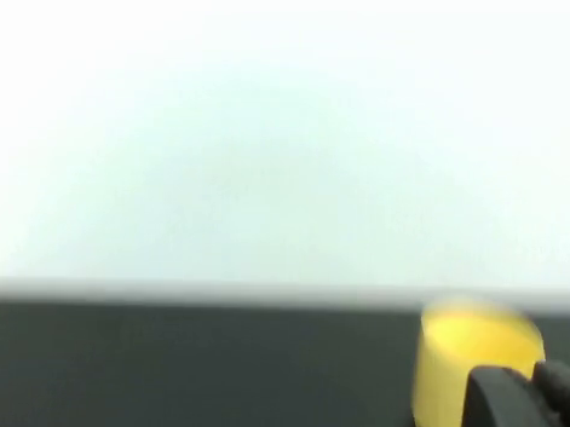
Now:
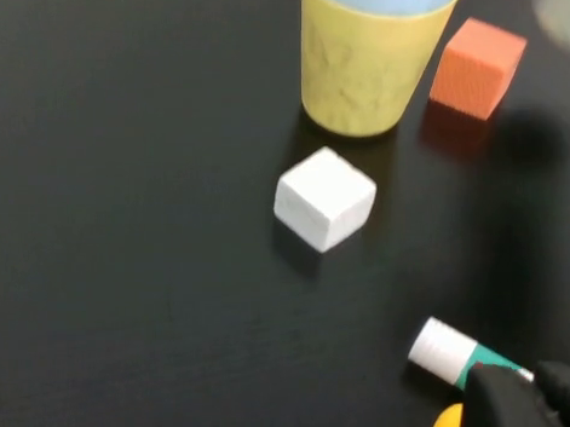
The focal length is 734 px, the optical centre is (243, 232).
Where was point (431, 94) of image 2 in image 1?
hidden
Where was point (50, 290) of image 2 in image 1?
out of view
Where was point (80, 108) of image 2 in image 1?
[242, 380]
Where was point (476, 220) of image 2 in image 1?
out of view
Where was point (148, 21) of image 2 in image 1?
[302, 315]
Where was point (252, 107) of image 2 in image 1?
[379, 401]
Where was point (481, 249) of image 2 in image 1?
out of view
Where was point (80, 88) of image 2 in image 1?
[244, 364]
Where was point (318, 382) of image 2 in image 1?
out of view
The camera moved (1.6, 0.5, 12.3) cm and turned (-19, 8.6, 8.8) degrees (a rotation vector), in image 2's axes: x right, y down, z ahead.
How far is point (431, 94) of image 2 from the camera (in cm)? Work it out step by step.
Same point in image 1: hidden, so can't triangulate
Depth by eye ≈ 47.9 cm
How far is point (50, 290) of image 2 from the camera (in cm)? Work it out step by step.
Same point in image 1: out of view, so can't triangulate
Depth by eye ≈ 34.9 cm
